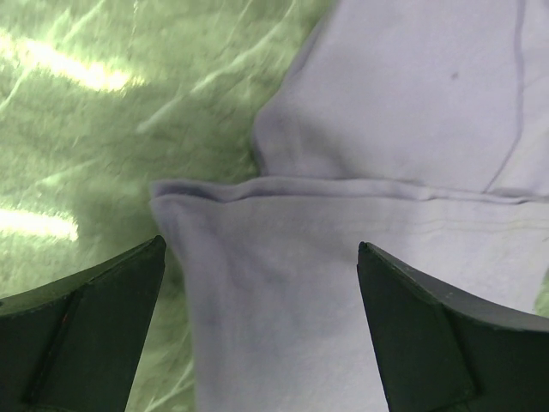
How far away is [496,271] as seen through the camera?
0.788ft

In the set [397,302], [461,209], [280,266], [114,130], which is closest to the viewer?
[397,302]

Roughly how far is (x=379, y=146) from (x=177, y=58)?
11.1 centimetres

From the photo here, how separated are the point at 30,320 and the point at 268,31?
145mm

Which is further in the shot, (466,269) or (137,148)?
(466,269)

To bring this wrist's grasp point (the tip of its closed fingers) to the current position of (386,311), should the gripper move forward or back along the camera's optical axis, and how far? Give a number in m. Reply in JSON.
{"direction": "back", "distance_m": 0.039}

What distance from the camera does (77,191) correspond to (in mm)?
144

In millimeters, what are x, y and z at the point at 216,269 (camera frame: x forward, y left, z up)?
(175, 30, -32)

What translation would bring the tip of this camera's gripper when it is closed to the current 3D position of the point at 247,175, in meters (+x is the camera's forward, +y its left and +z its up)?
(0.020, 0.007, 0.034)

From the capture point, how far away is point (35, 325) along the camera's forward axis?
0.070 metres

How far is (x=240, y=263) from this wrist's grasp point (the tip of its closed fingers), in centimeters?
3.2

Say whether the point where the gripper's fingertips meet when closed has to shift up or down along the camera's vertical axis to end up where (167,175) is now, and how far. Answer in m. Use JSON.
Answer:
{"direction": "up", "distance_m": 0.033}

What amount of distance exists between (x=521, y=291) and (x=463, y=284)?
67mm

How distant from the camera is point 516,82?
0.210m

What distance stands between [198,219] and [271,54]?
3.38 inches

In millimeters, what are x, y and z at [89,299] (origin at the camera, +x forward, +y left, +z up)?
(89, 49, -25)

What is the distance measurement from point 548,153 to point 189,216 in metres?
0.249

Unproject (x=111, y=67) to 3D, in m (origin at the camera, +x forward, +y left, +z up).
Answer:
(0.137, 0.067, 0.058)

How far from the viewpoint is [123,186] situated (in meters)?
0.150

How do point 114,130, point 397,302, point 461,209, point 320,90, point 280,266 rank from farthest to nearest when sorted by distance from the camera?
point 461,209
point 280,266
point 320,90
point 114,130
point 397,302

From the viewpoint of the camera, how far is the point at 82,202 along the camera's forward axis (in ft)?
0.480

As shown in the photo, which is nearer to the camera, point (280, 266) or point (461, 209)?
point (280, 266)

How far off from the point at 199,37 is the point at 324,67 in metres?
0.061

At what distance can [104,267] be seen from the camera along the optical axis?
4.22 inches

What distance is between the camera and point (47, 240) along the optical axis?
0.476 feet

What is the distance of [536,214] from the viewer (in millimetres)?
231

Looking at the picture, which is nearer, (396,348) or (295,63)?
(396,348)
